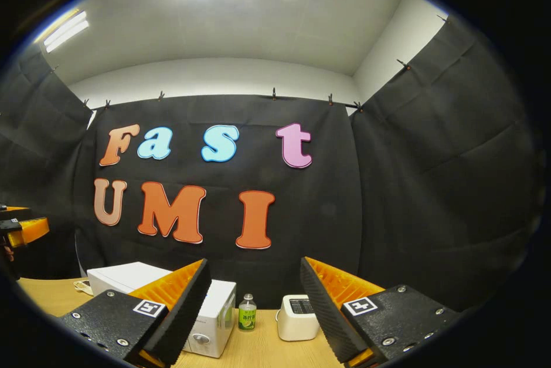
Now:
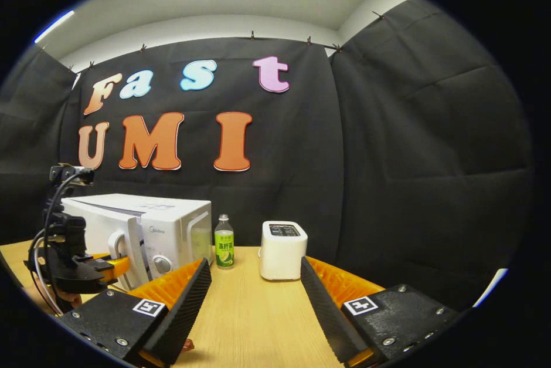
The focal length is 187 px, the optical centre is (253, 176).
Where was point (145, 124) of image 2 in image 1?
[165, 194]
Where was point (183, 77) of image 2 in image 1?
[204, 144]
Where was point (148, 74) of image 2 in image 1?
[167, 133]
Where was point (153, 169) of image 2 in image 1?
[174, 239]
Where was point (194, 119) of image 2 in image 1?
[216, 195]
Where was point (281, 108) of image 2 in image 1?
[303, 185]
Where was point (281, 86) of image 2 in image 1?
[303, 160]
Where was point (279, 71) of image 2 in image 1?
[302, 142]
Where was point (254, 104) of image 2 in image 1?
[277, 181]
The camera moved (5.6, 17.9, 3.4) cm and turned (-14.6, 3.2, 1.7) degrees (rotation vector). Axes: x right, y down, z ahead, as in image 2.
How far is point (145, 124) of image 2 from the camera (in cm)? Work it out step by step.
In image 1: (165, 194)
Lens distortion: too large to triangulate
Estimated depth ≈ 76.3 cm
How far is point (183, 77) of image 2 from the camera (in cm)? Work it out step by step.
In image 1: (204, 144)
Lens distortion: too large to triangulate
Estimated depth ≈ 78.0 cm
